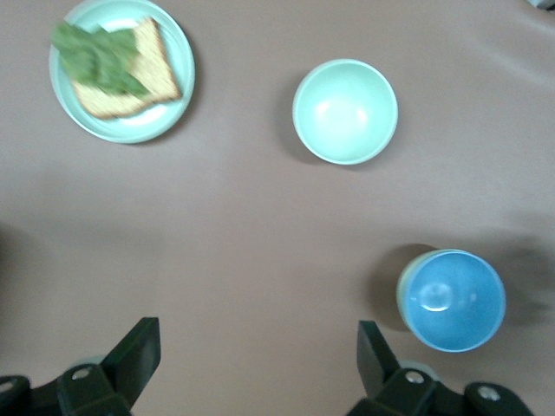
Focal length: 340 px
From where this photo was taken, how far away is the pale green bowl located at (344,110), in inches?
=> Roughly 18.7 in.
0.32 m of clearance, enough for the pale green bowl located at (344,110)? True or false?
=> True.
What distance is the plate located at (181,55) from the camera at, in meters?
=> Roughly 0.474 m.
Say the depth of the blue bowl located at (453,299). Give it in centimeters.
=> Roughly 48.7 cm.
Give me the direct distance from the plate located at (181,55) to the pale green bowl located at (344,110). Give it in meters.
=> Roughly 0.244 m.
